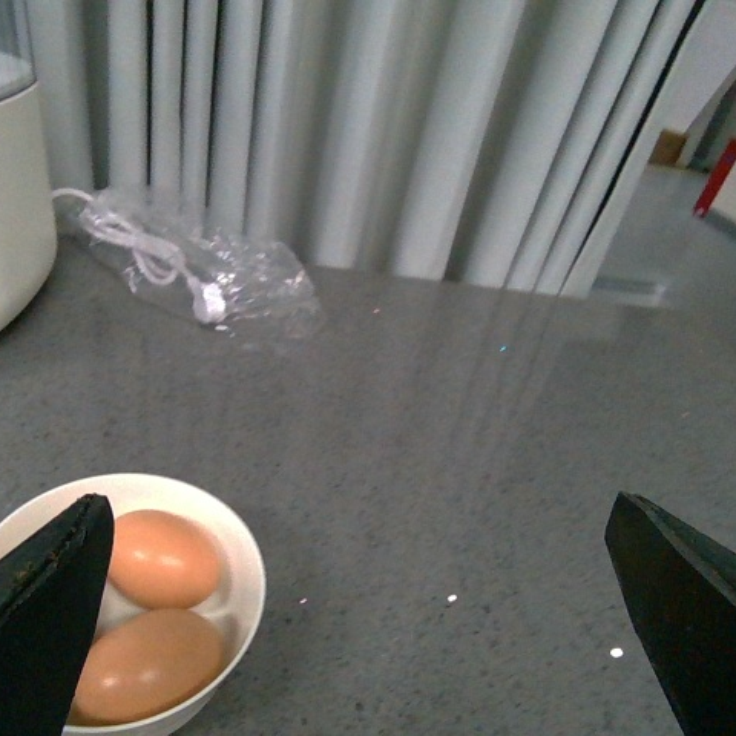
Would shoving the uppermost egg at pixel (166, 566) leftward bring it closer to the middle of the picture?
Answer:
no
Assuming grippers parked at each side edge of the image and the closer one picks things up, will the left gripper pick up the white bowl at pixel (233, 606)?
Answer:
yes
